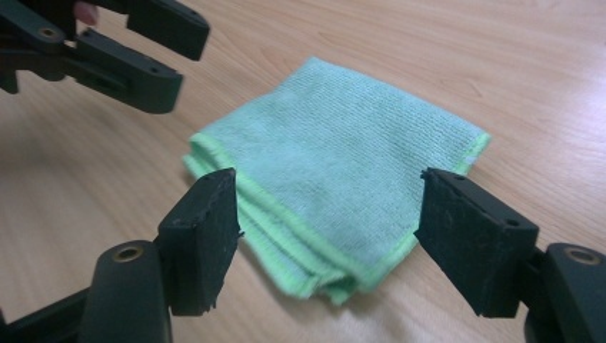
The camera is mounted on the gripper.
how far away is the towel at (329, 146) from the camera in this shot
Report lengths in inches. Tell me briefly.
The camera is separated from the towel at (329, 146) by 6.9in.
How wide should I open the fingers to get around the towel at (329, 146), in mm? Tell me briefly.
The physical width of the towel at (329, 146) comes out to 122mm.
